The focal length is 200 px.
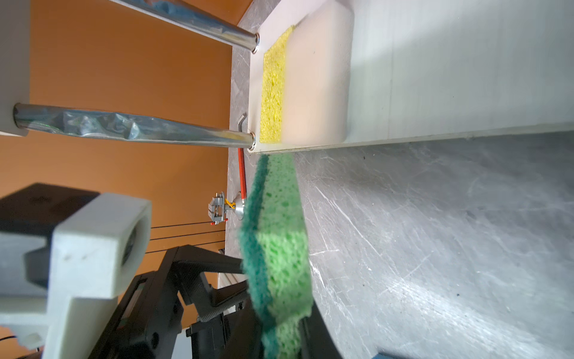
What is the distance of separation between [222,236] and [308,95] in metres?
0.678

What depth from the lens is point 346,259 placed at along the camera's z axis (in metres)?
0.263

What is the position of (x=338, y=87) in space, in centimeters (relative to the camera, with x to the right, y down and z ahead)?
(5.1, -7.3, 17.8)

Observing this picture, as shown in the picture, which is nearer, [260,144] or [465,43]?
[465,43]

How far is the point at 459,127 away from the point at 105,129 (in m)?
0.349

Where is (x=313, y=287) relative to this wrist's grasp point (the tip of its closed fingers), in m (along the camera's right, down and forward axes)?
(0.050, 0.113, 0.219)

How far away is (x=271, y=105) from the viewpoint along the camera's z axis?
26.9cm

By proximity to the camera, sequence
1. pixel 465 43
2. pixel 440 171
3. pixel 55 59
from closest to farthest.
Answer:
pixel 465 43 < pixel 440 171 < pixel 55 59

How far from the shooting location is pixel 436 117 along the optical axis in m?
0.125

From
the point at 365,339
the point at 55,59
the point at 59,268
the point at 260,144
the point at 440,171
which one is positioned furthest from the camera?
the point at 55,59

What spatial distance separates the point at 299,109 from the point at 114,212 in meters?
0.167

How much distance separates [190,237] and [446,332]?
27.65 inches

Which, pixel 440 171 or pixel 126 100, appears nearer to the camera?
pixel 440 171

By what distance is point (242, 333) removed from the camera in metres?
0.064

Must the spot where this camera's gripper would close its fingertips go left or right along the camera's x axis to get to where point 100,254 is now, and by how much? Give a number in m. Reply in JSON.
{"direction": "left", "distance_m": 0.069}

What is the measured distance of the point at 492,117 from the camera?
10.5 cm

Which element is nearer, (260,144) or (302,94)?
(302,94)

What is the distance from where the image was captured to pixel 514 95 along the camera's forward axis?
0.322 ft

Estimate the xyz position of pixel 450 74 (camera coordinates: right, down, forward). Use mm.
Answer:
(101, -56, 120)

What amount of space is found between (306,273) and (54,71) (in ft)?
2.519

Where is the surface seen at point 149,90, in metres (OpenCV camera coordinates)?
(-0.391, -0.237, 0.600)

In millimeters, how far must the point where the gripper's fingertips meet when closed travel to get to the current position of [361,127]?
135

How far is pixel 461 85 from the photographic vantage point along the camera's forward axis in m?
0.115

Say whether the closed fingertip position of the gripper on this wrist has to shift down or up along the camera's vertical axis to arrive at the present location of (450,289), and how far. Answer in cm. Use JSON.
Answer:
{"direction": "down", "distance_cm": 4.0}

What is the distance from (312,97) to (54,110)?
282 millimetres

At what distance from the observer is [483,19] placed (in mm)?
108

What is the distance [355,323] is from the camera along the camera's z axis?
249mm
